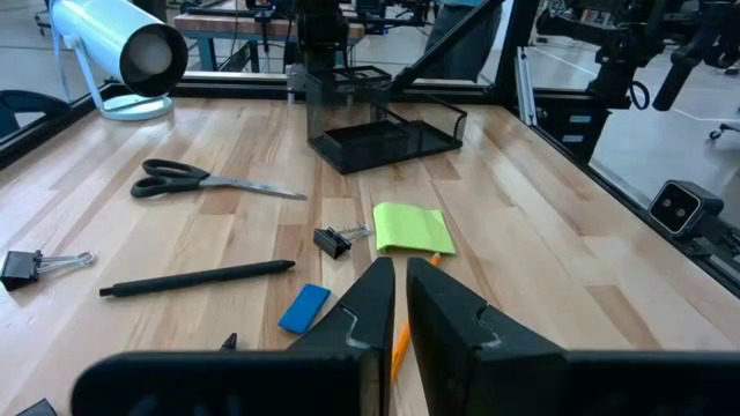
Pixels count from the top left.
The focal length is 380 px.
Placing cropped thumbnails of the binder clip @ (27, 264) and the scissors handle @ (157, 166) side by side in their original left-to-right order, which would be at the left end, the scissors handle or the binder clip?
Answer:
the binder clip
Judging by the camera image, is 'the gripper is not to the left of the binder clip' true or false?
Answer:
true
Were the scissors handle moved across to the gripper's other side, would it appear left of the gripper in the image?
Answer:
no
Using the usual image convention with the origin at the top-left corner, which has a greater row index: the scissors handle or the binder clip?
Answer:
the binder clip
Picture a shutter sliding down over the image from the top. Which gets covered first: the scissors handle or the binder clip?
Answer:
the scissors handle
